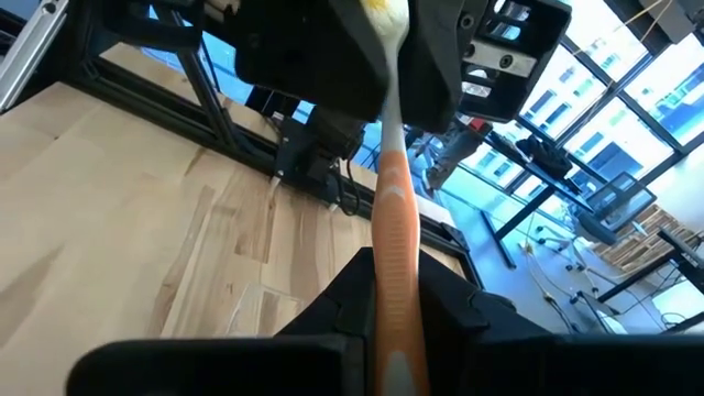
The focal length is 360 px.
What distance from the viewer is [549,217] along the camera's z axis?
13.243 feet

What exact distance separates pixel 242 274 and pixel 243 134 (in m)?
0.258

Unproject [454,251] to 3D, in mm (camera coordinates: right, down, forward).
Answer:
(196, 109, 731)

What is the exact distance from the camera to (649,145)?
11.943 ft

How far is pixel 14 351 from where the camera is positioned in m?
0.250

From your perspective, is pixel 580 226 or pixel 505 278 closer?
pixel 505 278

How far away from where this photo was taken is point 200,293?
36.2 cm

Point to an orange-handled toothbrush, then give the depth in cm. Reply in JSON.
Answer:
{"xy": [393, 209], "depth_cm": 9.4}

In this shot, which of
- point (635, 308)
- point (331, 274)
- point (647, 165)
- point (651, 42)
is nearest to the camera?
point (331, 274)

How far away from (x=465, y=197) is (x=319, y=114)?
330.6 centimetres

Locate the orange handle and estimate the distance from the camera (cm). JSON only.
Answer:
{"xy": [397, 279], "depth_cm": 8.5}

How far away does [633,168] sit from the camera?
376.1 cm

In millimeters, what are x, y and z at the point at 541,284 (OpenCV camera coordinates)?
(1643, 777, 3190)

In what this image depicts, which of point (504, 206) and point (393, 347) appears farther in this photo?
point (504, 206)

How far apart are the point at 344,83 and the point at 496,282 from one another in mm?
2908

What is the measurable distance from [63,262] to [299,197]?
32.2 centimetres

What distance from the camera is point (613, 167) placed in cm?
378.2

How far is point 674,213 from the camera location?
355.1cm

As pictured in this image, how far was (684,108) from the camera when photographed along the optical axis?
339.6cm
